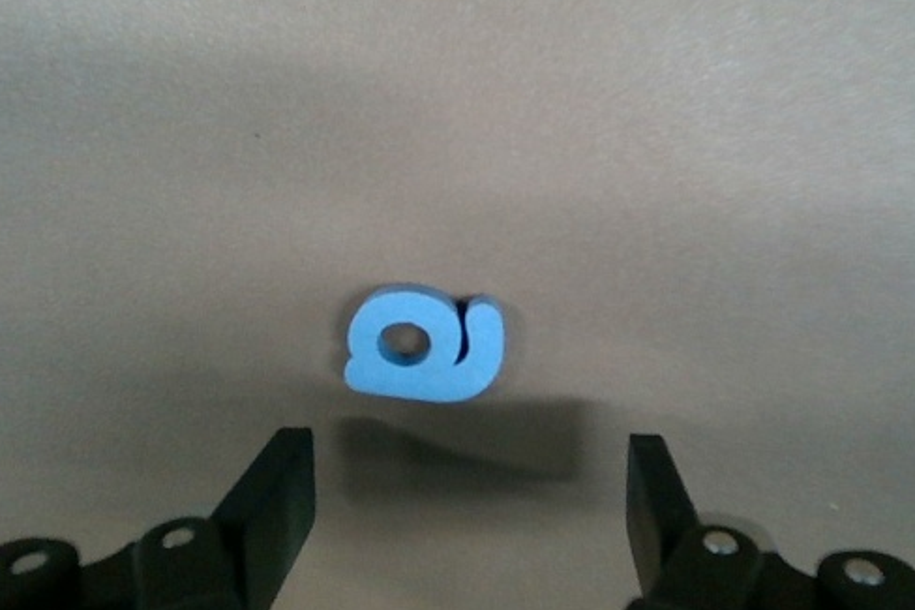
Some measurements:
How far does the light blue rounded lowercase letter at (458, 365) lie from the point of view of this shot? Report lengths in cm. Approximately 15.5cm.
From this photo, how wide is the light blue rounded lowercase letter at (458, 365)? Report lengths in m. Roughly 0.033m.
